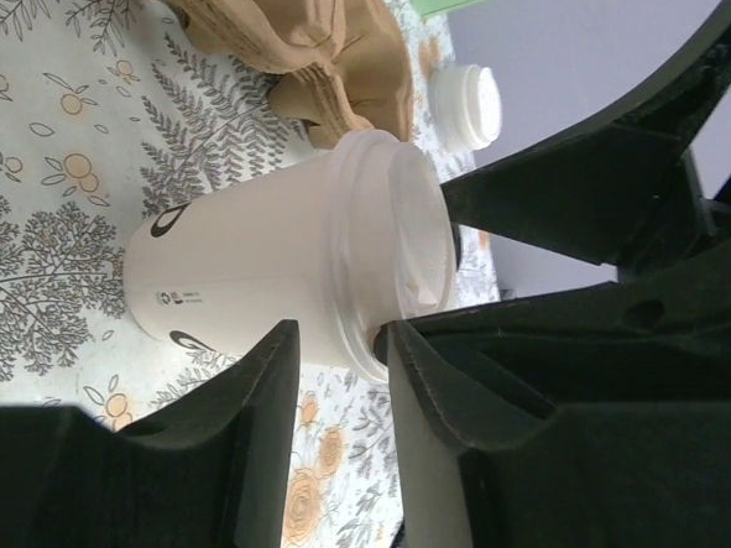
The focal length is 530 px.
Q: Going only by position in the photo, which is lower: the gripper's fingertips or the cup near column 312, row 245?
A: the gripper's fingertips
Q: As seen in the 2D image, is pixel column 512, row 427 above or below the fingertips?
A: below
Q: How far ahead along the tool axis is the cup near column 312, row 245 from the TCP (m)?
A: 0.024 m
